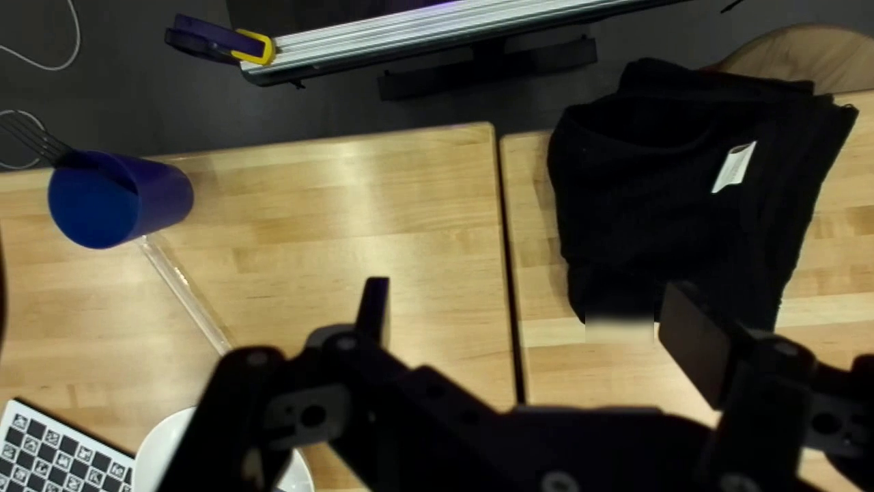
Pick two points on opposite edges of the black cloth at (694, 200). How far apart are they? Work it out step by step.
Real size ≈ 22.6 cm
Edges: (551, 180), (811, 218)
Apparent size = √((811 - 551)² + (218 - 180)²) = 263 px
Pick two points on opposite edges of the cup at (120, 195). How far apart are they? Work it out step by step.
Real size ≈ 7.7 cm
Edges: (112, 246), (127, 157)
Apparent size = √((127 - 112)² + (246 - 157)²) = 90 px
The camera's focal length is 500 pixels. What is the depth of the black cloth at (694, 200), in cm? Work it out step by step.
Distance from the camera = focal length × real size / apparent size = 500 × 22.6 / 263 = 43.0 cm
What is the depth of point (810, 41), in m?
0.728
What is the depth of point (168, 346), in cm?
52.6
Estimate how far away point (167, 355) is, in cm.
52.8
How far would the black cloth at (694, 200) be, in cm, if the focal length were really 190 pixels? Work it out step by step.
Distance from the camera = focal length × real size / apparent size = 190 × 22.6 / 263 = 16.3 cm
